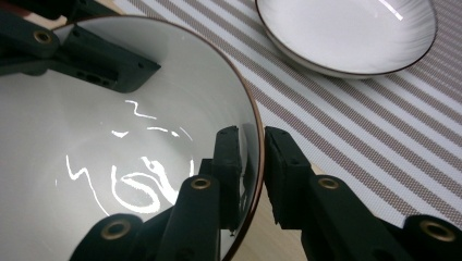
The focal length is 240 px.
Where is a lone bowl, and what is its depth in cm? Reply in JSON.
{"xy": [349, 32], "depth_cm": 25.8}
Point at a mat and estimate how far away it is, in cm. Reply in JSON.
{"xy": [381, 136], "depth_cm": 21.7}
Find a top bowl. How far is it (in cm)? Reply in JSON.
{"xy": [109, 136], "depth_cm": 14.3}
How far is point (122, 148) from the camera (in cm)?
15.1
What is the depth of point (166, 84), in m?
0.12
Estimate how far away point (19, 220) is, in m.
0.10
